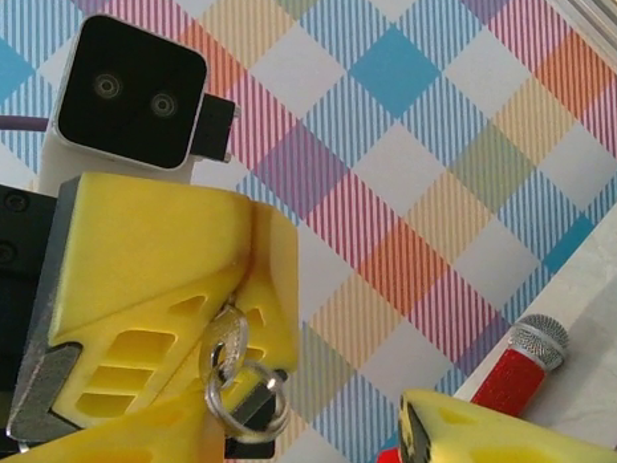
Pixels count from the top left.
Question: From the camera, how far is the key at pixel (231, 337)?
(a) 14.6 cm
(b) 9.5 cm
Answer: (b) 9.5 cm

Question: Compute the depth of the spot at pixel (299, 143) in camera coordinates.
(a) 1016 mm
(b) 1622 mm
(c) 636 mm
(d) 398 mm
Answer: (c) 636 mm

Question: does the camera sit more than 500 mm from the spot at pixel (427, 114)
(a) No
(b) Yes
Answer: (b) Yes

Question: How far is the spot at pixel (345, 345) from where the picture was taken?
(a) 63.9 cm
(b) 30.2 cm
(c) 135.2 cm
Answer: (a) 63.9 cm

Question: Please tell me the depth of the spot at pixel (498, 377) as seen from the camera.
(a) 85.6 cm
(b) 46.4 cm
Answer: (b) 46.4 cm

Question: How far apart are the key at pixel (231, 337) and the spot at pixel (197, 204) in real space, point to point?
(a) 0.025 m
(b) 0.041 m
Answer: (a) 0.025 m

